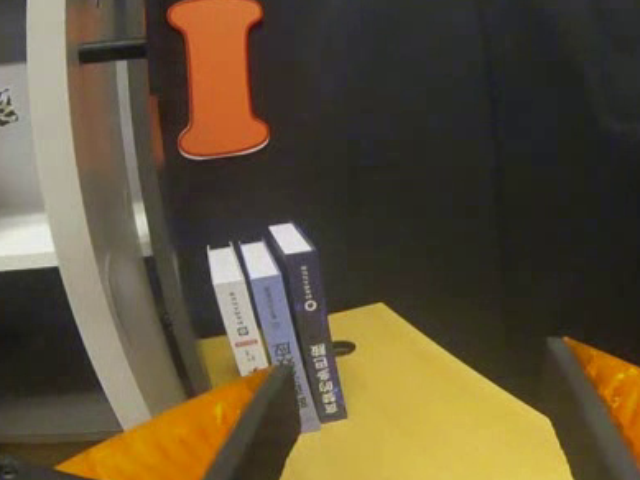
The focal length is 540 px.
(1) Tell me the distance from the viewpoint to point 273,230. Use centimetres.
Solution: 70.7 centimetres.
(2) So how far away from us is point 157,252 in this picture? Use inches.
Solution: 17.0 inches.
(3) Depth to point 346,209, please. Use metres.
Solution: 1.004 metres or so.
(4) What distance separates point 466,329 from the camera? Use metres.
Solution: That's 1.150 metres.
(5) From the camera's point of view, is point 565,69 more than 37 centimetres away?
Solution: Yes
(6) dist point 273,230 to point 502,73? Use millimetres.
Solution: 639 millimetres or so.
